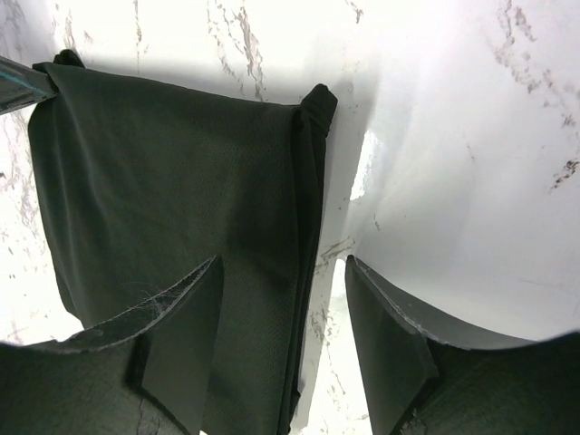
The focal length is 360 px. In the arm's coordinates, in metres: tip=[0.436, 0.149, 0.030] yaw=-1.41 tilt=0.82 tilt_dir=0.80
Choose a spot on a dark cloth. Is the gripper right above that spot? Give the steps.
Dark cloth: at (161, 177)
Where the gripper would land: (284, 267)
Gap right in the picture ≈ -0.074 m
Gap up in the picture ≈ 0.033 m
Picture right, in the arm's axes = (cos(yaw), sin(yaw)) = (cos(-1.41), sin(-1.41)) = (0.160, -0.987)
Picture up, in the arm's axes = (-sin(yaw), cos(yaw)) = (0.987, 0.160)
Move = gap right × picture right + gap up × picture up = -0.074 × (0.160, -0.987) + 0.033 × (0.987, 0.160) = (0.021, 0.078) m
Goal = tip + move = (0.436, 0.149) + (0.021, 0.078) = (0.457, 0.227) m
Distance to move = √(0.021² + 0.078²) = 0.081 m
Lined up (within 0.02 m)? 0.081 ≥ 0.02, so no
